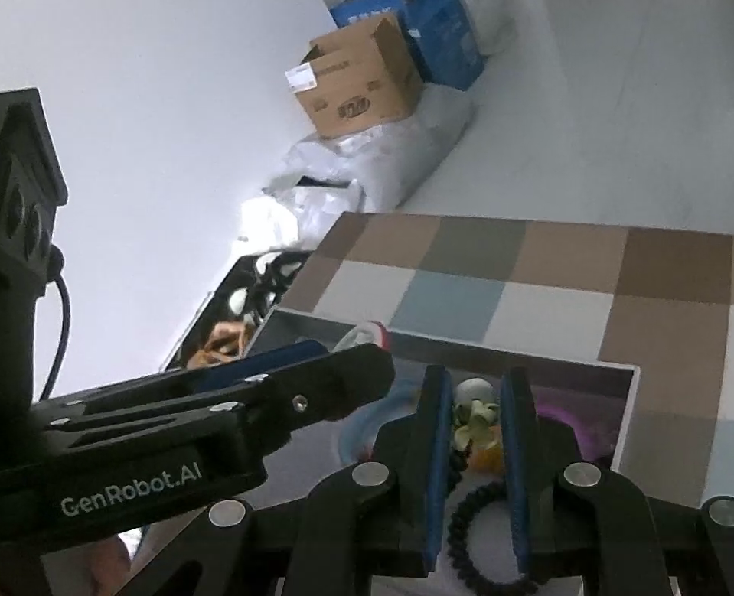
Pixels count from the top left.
<question>distance from camera to the spot at (579, 516), in inches? Roughly is fine. Don't use digits.</question>
<answer>Three inches.</answer>
<question>What distance separates the spot at (267, 346) from the camera, in inches? Roughly is fine. Don't use digits.</question>
<answer>Ten inches.</answer>
<question>Can you tell how far the spot at (695, 452) is from the camera, in inches? Roughly is fine. Don't use digits.</question>
<answer>Six inches.</answer>
<question>Range to the spot at (631, 404), in inches? Roughly is fine. Don't use digits.</question>
<answer>Five inches.</answer>
<question>Is the spot at (647, 169) nearer the camera than the spot at (657, 268), or is it the reverse?</question>
<answer>The spot at (657, 268).</answer>
<question>dist the spot at (695, 452) to the spot at (579, 516), in inches? Roughly is fine. Don't use digits.</question>
<answer>Five inches.</answer>
<question>Estimate the camera's range to the spot at (359, 144). [inches] Roughly is fine. Don't use digits.</question>
<answer>Forty-three inches.</answer>
